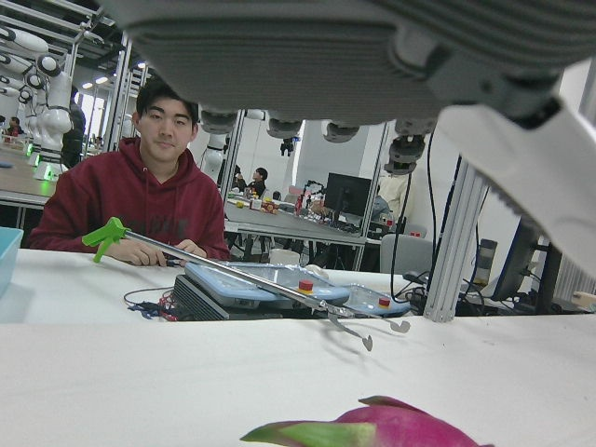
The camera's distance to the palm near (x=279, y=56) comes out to 8.8 cm.
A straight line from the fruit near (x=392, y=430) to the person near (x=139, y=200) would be 122.2 cm long.
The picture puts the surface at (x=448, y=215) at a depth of 88.3 cm.
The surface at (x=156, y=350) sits 49.8 cm from the camera.
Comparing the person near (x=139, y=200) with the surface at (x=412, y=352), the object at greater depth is the person near (x=139, y=200).
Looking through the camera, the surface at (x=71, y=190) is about 123.1 cm away.
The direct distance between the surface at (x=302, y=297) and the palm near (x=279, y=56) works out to 67.9 cm.
